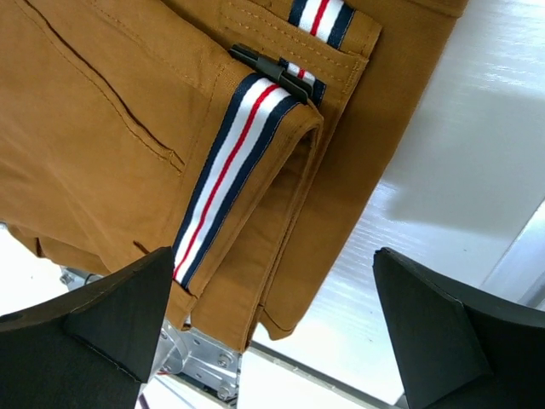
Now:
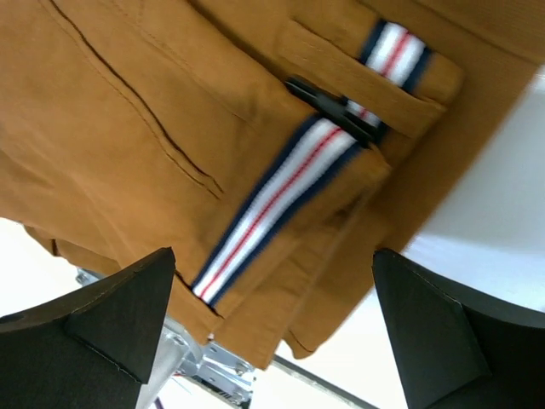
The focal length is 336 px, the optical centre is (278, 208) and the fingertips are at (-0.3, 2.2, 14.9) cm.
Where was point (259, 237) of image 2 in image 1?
[219, 204]
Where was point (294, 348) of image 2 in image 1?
[269, 329]
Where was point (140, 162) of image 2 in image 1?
[107, 142]
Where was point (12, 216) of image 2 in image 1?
out of view
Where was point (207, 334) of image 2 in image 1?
[183, 317]
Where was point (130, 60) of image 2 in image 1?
[90, 40]
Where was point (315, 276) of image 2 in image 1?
[278, 245]
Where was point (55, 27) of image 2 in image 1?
[23, 16]
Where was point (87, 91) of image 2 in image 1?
[54, 76]
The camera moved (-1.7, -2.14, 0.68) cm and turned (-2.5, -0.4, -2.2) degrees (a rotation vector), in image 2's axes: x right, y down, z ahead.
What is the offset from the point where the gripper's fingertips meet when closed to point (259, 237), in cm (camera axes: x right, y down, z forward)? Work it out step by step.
In image 1: (219, 204)
Lens distortion: small
Without the rotation = (219, 204) rotated by (2.5, 0.4, 2.2) degrees = (222, 187)
Shift in y = 187 − 237 = -50 px
Pixels from centre = 187 − 208 = -21 px
Depth = (focal length × move down − pixels from centre × move ahead) / shift = (336 × (-2.14) − (-21) × 0.68) / (-50) = (-719.04 − (-14.28)) / (-50) = -704.76 / (-50) = 14.1 cm
Right of the camera = (x − centre x) × depth / focal length = (259 − 278) × 14.1 / 336 = -0.8 cm
Down from the camera = (y − centre y) × depth / focal length = (237 − 208) × 14.1 / 336 = 1.2 cm
From the fingertips = (right, down, depth) − fingertips = (-0.8, 1.2, 14.1) − (-0.3, 2.2, 14.9) = (-0.5, -1.0, -0.8) cm
Would closing now pinch that exact spot? maybe
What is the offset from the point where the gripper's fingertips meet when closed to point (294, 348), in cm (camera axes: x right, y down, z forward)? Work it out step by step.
In image 1: (269, 329)
Lens distortion: small
Without the rotation = (269, 329) rotated by (2.5, 0.4, 2.2) degrees = (267, 312)
Shift in y = 312 − 348 = -36 px
Pixels from centre = 312 − 208 = 104 px
Depth = (focal length × move down − pixels from centre × move ahead) / shift = (336 × (-2.14) − 104 × 0.68) / (-36) = (-719.04 − 70.72) / (-36) = -789.76 / (-36) = 21.9 cm
Right of the camera = (x − centre x) × depth / focal length = (294 − 278) × 21.9 / 336 = 1.0 cm
Down from the camera = (y − centre y) × depth / focal length = (348 − 208) × 21.9 / 336 = 9.1 cm
From the fingertips = (right, down, depth) − fingertips = (1.0, 9.1, 21.9) − (-0.3, 2.2, 14.9) = (1.3, 6.9, 7.0) cm
Would closing now pinch that exact spot? no
